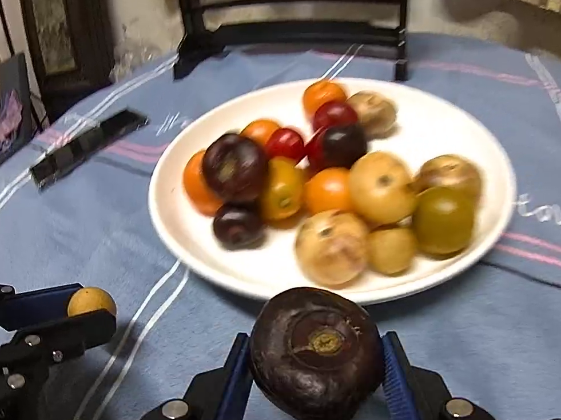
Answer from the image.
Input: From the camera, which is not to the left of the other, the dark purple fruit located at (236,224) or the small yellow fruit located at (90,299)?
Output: the dark purple fruit
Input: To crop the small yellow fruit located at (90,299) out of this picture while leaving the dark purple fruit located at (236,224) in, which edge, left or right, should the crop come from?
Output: left
